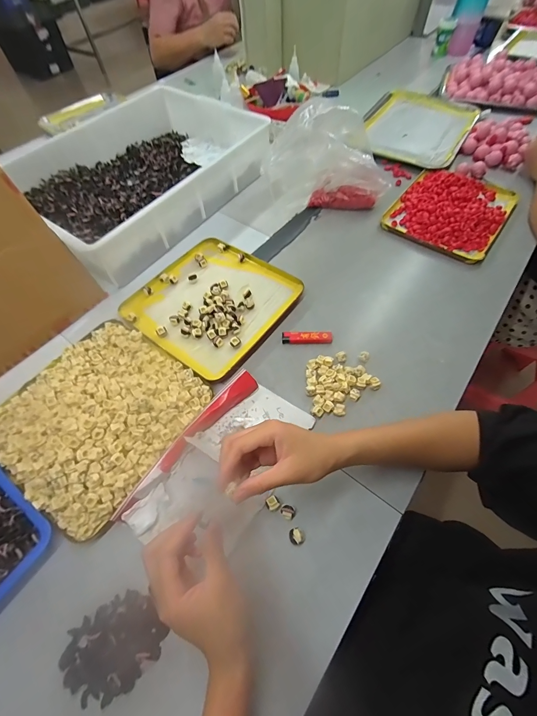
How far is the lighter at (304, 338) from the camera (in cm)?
48.4
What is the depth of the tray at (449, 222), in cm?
62.9
